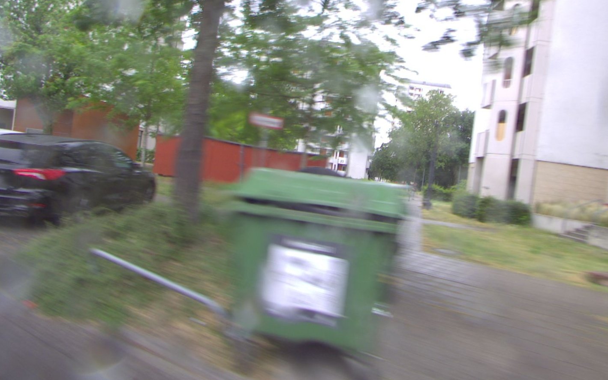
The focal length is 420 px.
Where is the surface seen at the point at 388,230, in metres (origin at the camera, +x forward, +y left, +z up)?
(2.79, -0.57, -0.26)

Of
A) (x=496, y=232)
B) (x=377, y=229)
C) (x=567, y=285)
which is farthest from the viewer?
(x=496, y=232)

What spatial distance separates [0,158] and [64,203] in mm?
1063

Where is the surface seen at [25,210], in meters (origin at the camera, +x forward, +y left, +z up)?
(6.65, 4.16, -0.29)

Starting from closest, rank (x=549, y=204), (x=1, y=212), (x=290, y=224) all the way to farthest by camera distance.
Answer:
(x=290, y=224) → (x=1, y=212) → (x=549, y=204)

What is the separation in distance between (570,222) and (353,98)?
1100cm

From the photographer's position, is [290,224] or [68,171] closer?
[290,224]

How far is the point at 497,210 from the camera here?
18.7 metres

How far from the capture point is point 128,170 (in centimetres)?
933

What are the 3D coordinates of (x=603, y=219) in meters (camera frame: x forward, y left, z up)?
(14.16, -10.46, -1.01)

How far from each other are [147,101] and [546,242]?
50.0 ft

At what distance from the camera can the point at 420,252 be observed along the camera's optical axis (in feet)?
27.9

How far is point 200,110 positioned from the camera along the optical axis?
592cm

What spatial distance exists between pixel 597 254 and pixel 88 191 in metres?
13.7

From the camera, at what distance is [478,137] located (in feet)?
85.2

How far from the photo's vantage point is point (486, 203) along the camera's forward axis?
18751 mm

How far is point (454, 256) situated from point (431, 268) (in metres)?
1.69

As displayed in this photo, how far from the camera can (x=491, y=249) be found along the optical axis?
9460 millimetres

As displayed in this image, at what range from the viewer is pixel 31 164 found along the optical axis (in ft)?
22.6

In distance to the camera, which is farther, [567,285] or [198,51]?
[567,285]

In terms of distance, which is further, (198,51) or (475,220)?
(475,220)

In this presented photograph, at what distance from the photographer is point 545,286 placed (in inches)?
268

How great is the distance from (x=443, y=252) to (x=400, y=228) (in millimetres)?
6930
